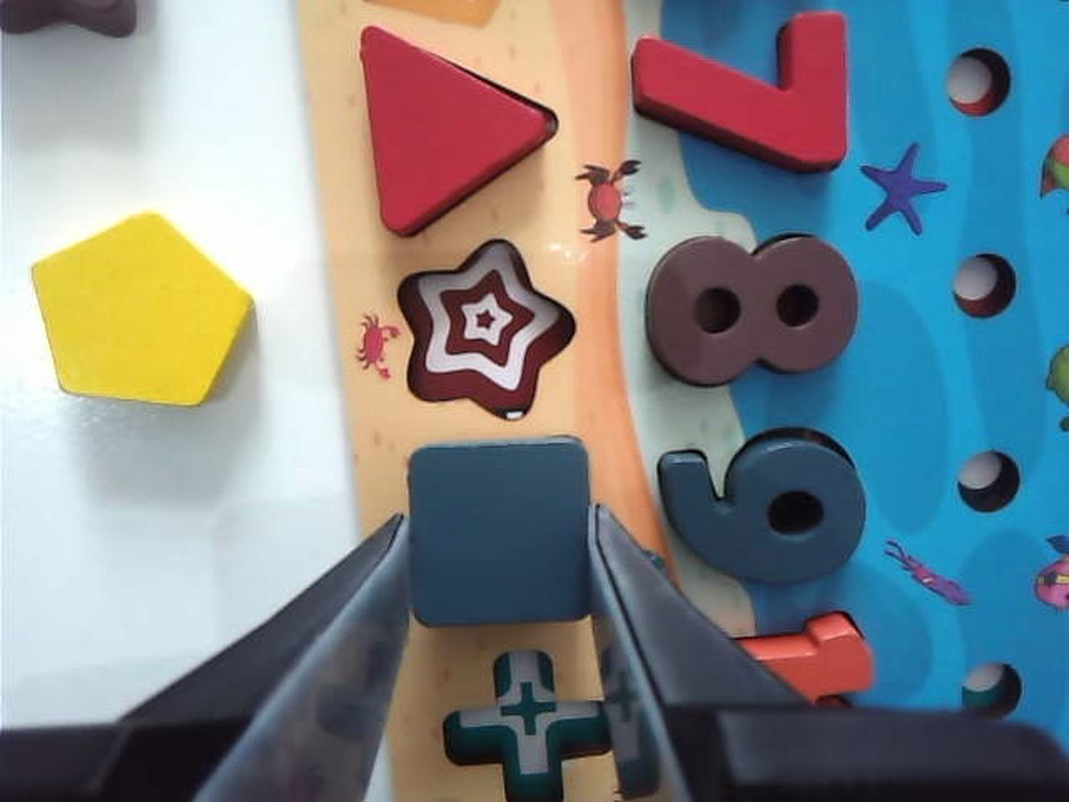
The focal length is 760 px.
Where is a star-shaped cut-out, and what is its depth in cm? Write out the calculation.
Pixel: (485, 326)
Edges: (479, 246), (499, 417)
Span in pixels = sqrt((499 - 479)^2 + (417 - 246)^2) = 172 px
Real span: about 3.4 cm
Depth = focal length * real span / span in pixels = 760 * 3.4 / 172 = 15.0 cm
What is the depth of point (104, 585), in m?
0.146
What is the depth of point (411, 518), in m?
0.132
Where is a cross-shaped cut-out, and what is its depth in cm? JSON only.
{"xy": [530, 715], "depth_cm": 15.8}
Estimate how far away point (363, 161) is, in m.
0.145
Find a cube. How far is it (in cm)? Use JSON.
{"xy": [498, 530], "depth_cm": 13.2}
